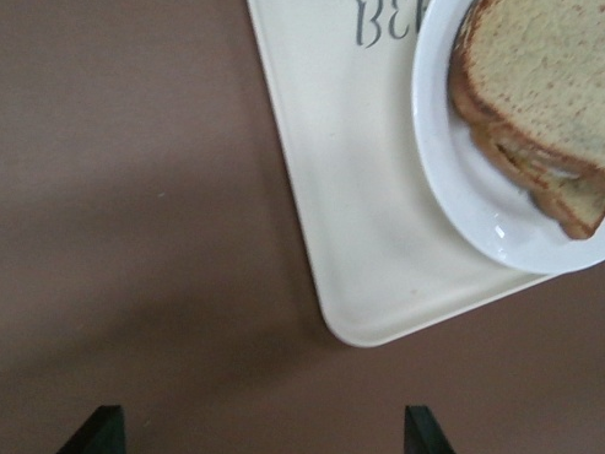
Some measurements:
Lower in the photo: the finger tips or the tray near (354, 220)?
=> the finger tips
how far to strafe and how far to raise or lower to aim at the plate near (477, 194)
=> 5.0 inches to the right, then 3.0 inches up
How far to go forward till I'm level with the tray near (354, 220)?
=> 5.4 inches
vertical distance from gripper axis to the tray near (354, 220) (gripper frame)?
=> 2.4 inches up
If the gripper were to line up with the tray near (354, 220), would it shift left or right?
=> right
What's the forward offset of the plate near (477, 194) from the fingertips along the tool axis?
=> 5.9 inches
